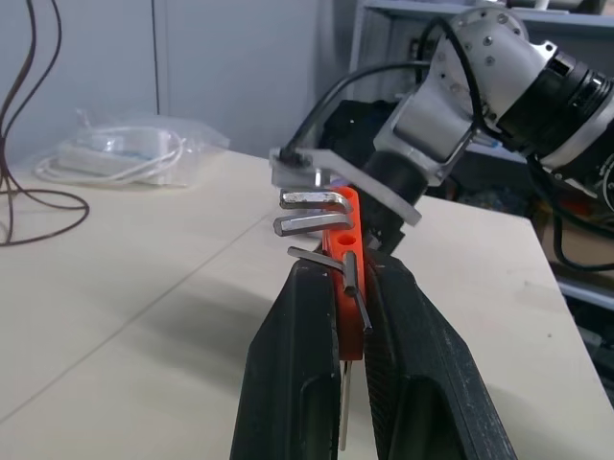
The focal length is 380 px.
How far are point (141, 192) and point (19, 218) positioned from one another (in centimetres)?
15.1

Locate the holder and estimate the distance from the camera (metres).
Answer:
(347, 322), 0.077 metres

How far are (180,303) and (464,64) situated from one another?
288mm

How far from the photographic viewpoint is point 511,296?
1.393 ft

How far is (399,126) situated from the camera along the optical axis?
0.250m

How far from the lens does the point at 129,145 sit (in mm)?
582

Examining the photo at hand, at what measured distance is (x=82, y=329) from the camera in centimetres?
29.6

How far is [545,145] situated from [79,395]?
339 mm

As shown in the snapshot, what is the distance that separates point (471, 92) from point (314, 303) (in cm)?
22.0

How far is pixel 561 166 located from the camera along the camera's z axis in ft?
0.789

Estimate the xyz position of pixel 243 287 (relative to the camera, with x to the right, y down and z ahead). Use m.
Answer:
(-0.062, 0.052, 0.372)

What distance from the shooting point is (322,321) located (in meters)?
0.066

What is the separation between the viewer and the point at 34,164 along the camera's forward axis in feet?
1.851

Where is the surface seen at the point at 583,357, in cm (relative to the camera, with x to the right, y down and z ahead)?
(25.4, 11.3, 34.4)

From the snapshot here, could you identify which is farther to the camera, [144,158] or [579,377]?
[144,158]

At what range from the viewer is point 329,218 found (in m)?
0.089

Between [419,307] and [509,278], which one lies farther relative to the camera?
[509,278]
